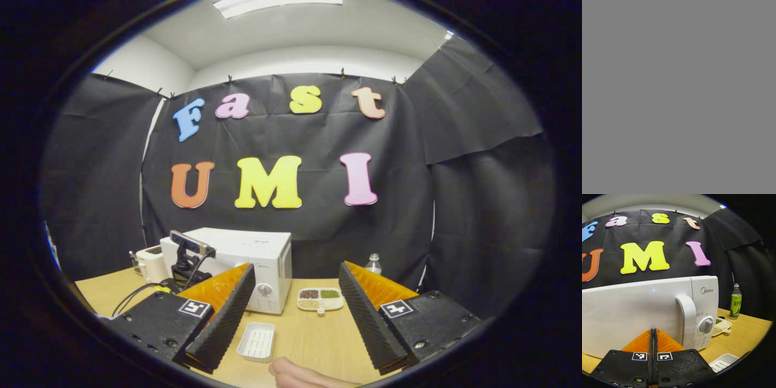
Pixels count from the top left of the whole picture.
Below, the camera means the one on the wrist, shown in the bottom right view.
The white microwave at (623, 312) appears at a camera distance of 11.1 centimetres.
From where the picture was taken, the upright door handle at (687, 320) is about 12.7 centimetres away.
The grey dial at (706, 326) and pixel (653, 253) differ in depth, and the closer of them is the grey dial at (706, 326).
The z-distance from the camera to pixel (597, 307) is 9.1 centimetres.
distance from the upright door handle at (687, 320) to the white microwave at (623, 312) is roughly 10.2 centimetres
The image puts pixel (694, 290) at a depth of 15.2 centimetres.
